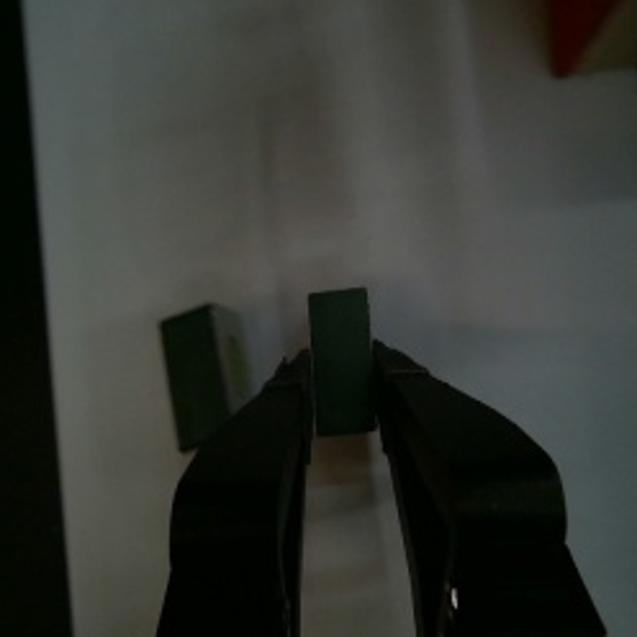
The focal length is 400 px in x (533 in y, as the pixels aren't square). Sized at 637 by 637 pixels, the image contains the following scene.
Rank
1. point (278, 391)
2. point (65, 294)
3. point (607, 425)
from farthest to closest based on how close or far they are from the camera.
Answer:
point (65, 294)
point (607, 425)
point (278, 391)

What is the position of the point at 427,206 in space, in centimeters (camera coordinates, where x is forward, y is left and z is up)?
(17.0, -4.6, 3.6)

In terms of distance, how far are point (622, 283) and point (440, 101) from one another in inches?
3.69

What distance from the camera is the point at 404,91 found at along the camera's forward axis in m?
0.17

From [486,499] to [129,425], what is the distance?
15.6cm

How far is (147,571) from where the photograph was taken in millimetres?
173

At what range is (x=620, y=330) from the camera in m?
0.16

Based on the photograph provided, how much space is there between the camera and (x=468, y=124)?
6.72 inches

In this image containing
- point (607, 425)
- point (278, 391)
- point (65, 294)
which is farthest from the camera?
point (65, 294)

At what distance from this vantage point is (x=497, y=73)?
171 mm

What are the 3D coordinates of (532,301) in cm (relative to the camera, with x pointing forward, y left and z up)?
(16.3, -8.8, 0.5)

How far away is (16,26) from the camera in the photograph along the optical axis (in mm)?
196

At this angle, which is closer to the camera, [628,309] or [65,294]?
[628,309]

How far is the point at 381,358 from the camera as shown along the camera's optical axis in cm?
12.8

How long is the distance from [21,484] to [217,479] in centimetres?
15.9

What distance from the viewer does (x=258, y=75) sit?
18.2cm

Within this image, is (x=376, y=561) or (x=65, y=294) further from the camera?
(x=65, y=294)

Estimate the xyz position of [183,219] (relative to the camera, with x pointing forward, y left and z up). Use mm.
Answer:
(181, 61, 33)

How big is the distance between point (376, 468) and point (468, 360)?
5.1cm

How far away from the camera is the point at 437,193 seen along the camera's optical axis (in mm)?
170

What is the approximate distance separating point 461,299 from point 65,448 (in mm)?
180
